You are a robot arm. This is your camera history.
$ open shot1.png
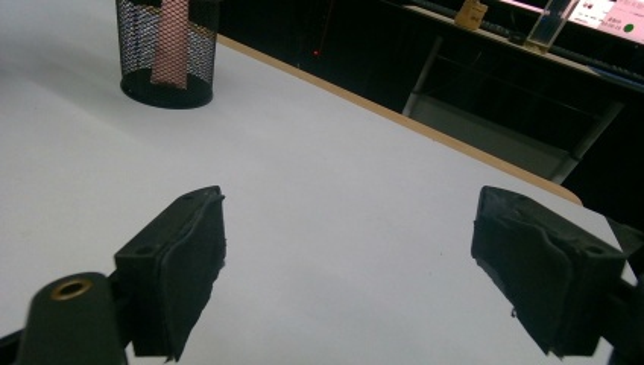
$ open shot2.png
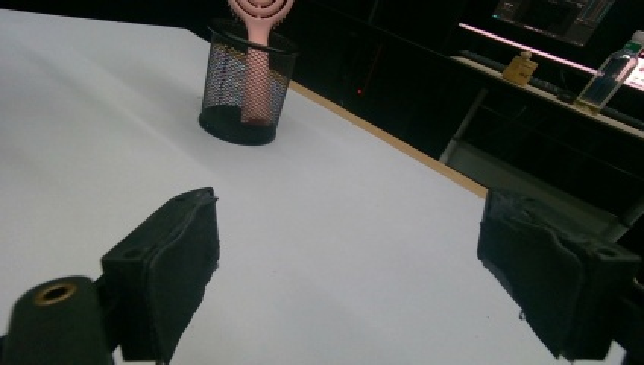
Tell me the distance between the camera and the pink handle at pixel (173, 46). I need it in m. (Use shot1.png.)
around 0.27 metres
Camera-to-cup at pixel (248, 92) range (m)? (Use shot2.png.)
around 0.31 metres
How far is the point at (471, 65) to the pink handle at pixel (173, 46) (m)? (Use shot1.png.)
around 1.57 metres
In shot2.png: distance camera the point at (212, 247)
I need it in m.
around 0.09 metres
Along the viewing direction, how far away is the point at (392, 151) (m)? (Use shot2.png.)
around 0.45 metres
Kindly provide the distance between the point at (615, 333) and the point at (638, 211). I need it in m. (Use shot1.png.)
around 2.37 metres
